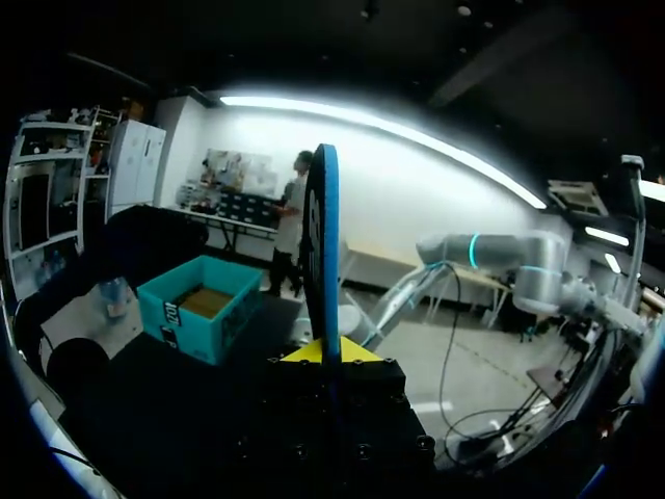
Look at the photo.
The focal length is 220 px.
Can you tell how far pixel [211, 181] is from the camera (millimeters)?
The depth is 2960 millimeters.
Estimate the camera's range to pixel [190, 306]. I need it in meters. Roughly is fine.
It's about 0.67 meters away.
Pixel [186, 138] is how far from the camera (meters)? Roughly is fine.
I'd estimate 2.55 meters.
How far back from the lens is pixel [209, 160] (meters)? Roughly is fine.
Looks like 2.91 meters.
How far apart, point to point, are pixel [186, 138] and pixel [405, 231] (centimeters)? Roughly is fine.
Roughly 379 centimeters.
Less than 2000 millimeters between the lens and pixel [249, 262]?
No
